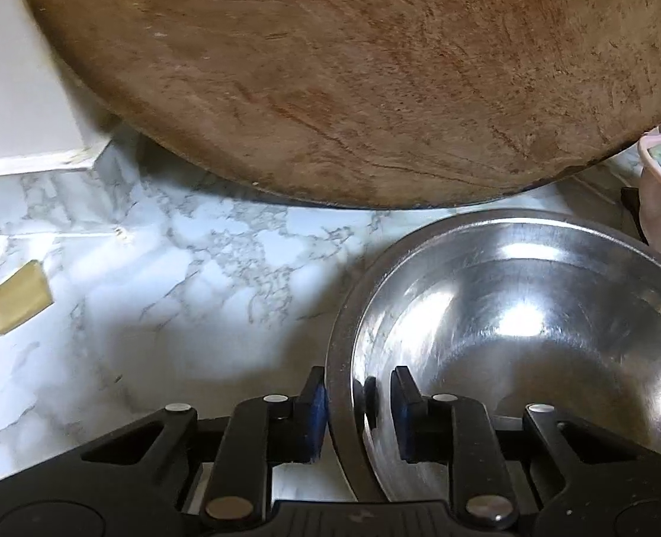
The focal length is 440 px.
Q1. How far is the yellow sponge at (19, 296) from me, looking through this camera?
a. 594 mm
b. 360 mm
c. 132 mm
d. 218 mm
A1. d. 218 mm

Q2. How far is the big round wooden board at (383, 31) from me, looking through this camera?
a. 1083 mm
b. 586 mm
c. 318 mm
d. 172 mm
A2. d. 172 mm

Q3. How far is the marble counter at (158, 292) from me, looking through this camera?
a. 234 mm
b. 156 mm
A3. a. 234 mm

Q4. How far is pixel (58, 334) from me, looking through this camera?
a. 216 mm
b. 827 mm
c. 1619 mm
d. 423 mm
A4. a. 216 mm

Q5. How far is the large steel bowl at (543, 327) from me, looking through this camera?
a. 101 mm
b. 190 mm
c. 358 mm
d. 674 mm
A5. b. 190 mm

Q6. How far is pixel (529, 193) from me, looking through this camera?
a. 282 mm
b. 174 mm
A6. a. 282 mm

